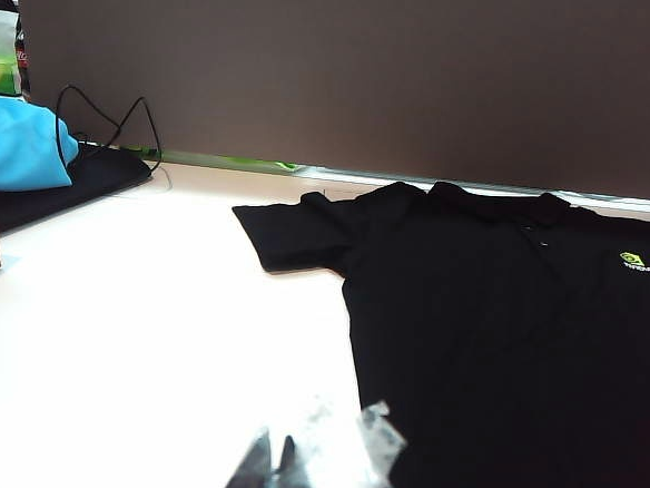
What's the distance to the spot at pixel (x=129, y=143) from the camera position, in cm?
About 75.0cm.
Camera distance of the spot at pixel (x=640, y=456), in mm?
About 319mm.
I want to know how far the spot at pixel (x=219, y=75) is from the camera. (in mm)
About 692mm.
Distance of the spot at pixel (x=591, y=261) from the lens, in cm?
About 54.0cm.
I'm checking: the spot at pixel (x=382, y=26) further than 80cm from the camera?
No.
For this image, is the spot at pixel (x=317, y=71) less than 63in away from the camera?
Yes.
